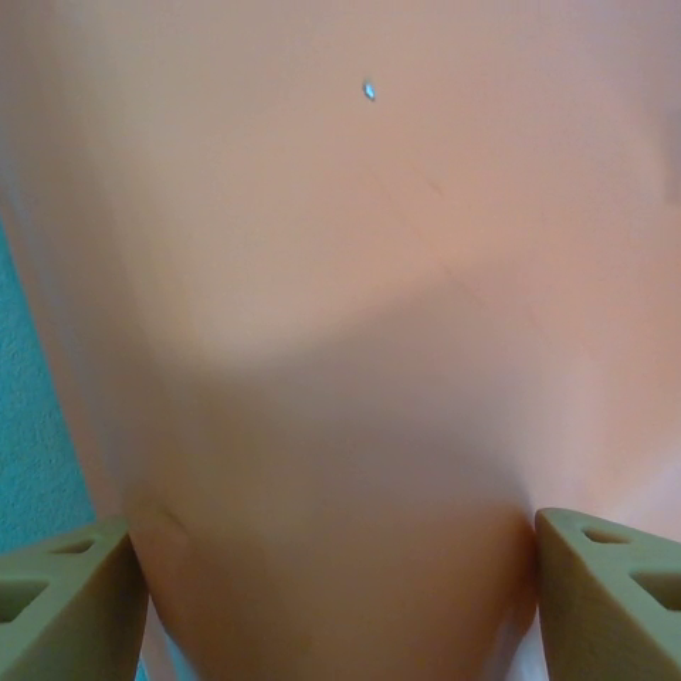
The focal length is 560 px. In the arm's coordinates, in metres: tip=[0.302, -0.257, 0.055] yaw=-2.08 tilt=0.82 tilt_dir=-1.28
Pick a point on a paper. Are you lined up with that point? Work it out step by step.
Paper: at (349, 284)
Where the gripper would land if lowered straight down: (333, 538)
Offset right in the picture ≈ -0.013 m, ignoring height (the point only appears right of the landing spot because of the viewpoint)
Offset up in the picture ≈ 0.040 m
Picture right, in the arm's axes = (cos(yaw), sin(yaw)) = (cos(-2.08), sin(-2.08)) = (-0.487, -0.873)
Picture up, in the arm's axes = (-sin(yaw), cos(yaw)) = (0.873, -0.487)
Move = offset right × picture right + offset up × picture up = -0.013 × (-0.487, -0.873) + 0.040 × (0.873, -0.487) = (0.041, -0.008) m
Goal = tip + move = (0.302, -0.257) + (0.041, -0.008) = (0.343, -0.265) m
Length of the move = √(0.041² + (-0.008)²) = 0.042 m
Lined up (within 0.02 m)? 0.042 ≥ 0.02, so no
